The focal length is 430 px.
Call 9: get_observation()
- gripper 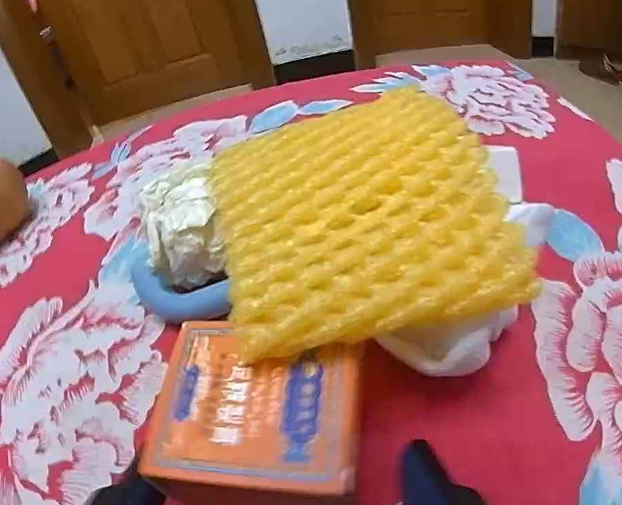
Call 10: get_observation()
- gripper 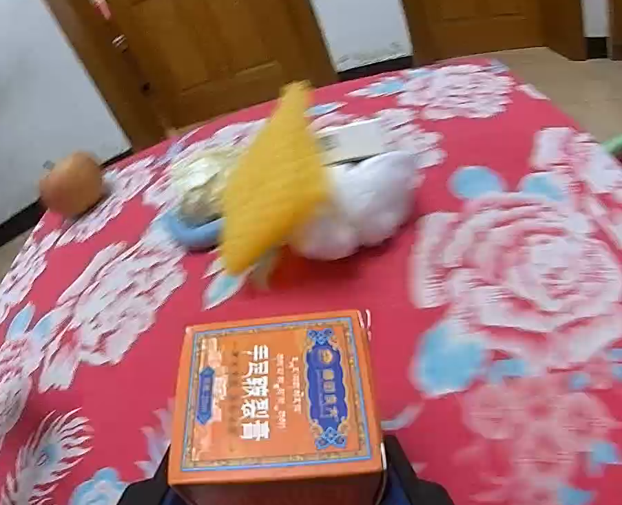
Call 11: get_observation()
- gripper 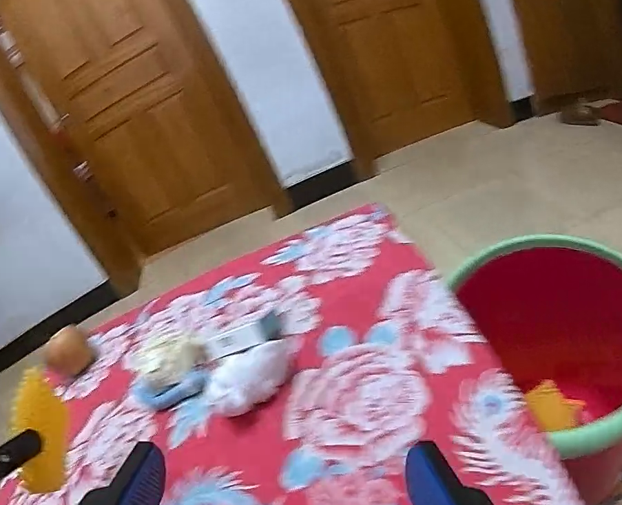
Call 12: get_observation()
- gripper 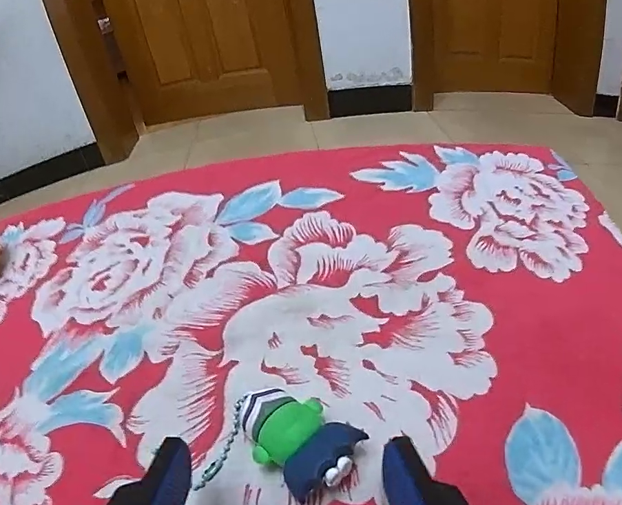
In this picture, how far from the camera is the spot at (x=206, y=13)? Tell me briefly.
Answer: 159.6 centimeters.
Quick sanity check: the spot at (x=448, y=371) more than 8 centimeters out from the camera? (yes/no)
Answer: yes
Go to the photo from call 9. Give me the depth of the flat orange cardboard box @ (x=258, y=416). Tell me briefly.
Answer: Approximately 8.7 centimeters.
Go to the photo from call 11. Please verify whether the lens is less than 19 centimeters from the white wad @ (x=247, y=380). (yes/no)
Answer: no
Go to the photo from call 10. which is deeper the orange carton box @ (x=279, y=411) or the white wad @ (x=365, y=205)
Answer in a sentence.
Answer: The white wad, it's more distant.
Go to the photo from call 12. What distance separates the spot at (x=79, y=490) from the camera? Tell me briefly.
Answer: Around 12.8 centimeters.
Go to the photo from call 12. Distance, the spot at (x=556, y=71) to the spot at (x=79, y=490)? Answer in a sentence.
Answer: That's roughly 241.7 centimeters.
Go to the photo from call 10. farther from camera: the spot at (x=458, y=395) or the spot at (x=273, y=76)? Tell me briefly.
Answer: Looks like the spot at (x=273, y=76).
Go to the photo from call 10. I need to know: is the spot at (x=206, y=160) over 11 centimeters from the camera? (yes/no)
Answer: yes
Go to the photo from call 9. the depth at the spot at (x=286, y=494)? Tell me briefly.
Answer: Looks like 7.6 centimeters.
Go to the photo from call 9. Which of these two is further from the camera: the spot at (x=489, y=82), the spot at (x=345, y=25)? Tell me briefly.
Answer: The spot at (x=345, y=25).
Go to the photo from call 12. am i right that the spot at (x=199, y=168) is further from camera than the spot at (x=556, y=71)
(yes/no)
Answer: no
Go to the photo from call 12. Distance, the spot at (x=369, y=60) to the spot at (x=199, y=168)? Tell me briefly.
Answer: roughly 149.1 centimeters
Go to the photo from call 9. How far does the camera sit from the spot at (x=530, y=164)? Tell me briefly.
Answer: Looks like 22.2 centimeters.
